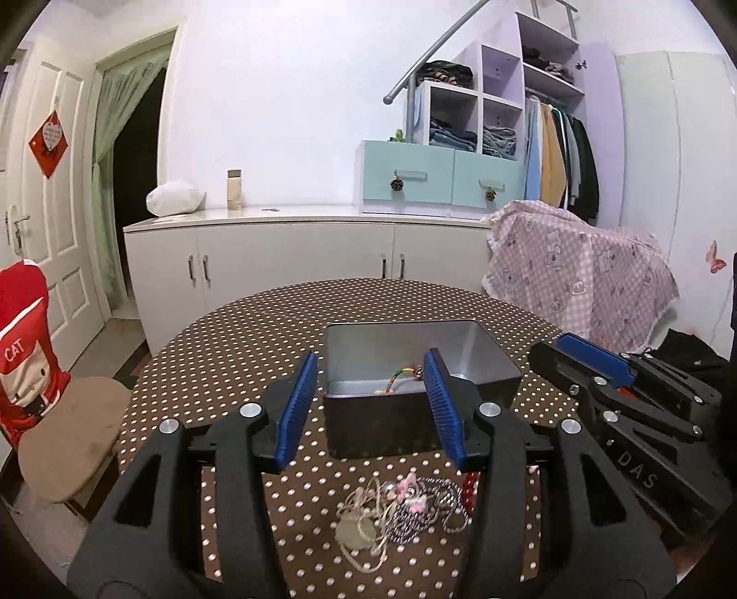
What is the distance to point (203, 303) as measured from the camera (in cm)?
101.4

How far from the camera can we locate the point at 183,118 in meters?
1.11

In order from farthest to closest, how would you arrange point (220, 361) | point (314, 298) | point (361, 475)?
point (314, 298) > point (220, 361) > point (361, 475)

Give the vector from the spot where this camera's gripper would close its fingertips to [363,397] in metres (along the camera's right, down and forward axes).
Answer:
(-0.004, 0.032, 0.029)

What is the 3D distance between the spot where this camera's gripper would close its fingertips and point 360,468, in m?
0.11

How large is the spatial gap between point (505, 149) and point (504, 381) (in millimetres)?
1291

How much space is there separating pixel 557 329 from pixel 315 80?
1468 millimetres

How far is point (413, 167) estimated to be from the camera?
1.04 meters

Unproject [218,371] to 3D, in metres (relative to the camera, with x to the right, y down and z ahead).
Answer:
(-0.161, 0.091, 0.261)

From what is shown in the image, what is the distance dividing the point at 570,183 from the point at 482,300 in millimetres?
1093

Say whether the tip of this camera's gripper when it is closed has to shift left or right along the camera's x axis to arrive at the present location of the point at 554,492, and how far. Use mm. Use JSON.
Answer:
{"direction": "right", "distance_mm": 48}

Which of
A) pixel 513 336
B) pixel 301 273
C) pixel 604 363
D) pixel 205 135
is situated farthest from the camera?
pixel 205 135

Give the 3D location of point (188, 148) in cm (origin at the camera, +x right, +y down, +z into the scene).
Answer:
(-99.0, -74.0, 118.0)

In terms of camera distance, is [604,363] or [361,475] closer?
[604,363]

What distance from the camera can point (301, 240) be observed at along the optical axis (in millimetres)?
990

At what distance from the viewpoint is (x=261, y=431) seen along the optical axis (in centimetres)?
6.8

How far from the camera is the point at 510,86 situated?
104.3cm

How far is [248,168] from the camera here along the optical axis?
127.0 cm

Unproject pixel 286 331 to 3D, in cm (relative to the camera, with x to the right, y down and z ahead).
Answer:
(-10.8, 5.9, 35.3)

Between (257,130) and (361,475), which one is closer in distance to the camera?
(361,475)

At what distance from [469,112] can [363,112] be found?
0.52 m

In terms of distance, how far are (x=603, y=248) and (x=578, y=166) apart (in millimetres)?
666

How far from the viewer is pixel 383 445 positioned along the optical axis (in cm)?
17.9

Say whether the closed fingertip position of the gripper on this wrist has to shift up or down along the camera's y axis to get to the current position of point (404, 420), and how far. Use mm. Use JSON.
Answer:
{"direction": "down", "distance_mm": 55}

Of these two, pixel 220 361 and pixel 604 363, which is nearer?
pixel 604 363

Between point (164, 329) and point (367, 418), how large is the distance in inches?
50.16

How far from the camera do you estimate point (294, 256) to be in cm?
100.5
